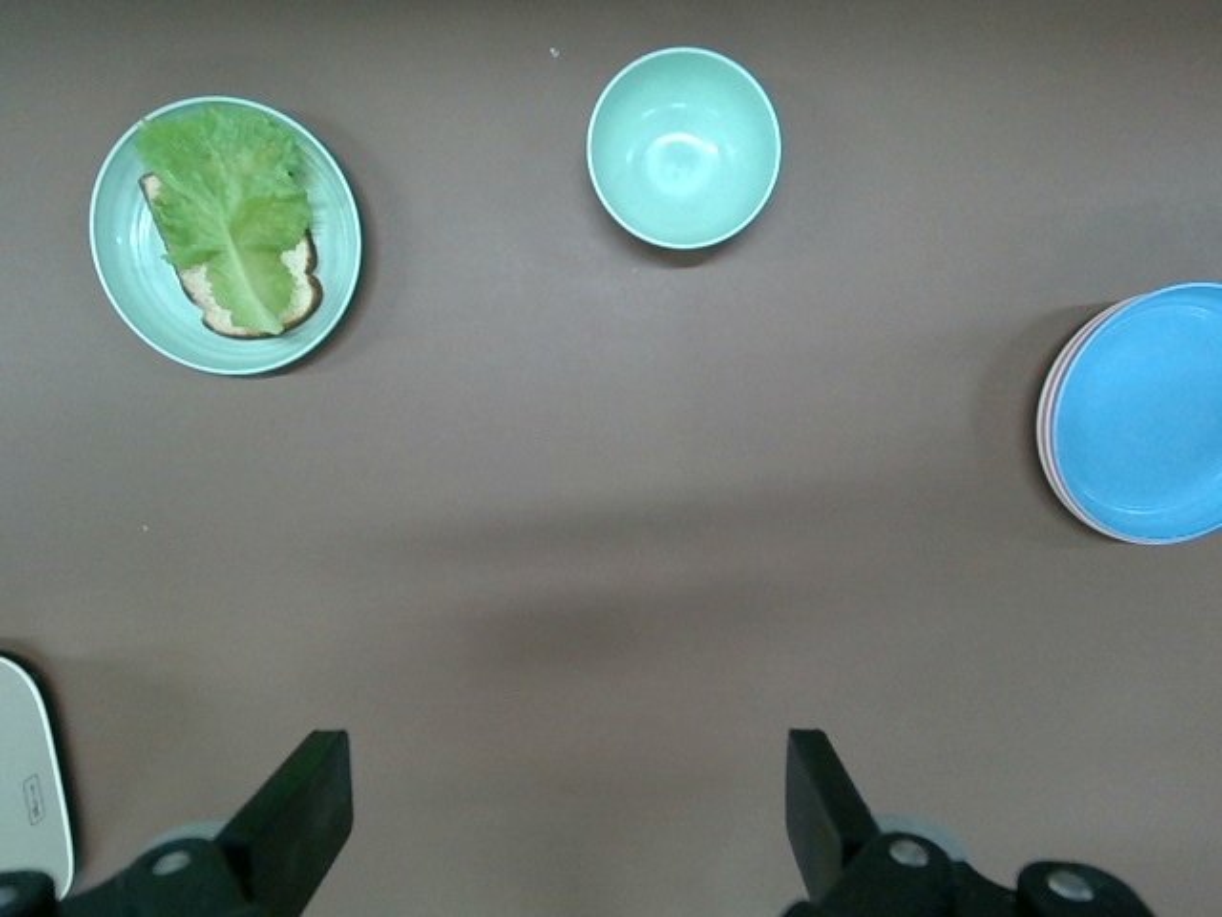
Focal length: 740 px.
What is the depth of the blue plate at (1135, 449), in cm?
57.6
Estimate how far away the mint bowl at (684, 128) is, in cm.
50.2
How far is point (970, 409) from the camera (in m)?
0.590
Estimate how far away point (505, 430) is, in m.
0.587
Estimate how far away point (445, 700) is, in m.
0.614
